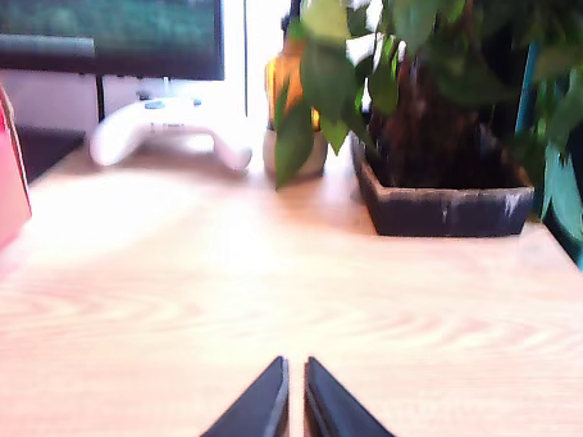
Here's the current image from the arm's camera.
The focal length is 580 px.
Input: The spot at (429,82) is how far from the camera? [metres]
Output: 0.455 m
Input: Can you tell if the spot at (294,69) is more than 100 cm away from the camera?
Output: no
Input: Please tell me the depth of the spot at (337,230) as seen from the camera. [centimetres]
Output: 46.5 cm
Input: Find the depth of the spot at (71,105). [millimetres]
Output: 620 mm
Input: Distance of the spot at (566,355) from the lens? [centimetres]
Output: 33.4 cm
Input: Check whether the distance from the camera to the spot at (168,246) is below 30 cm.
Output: no
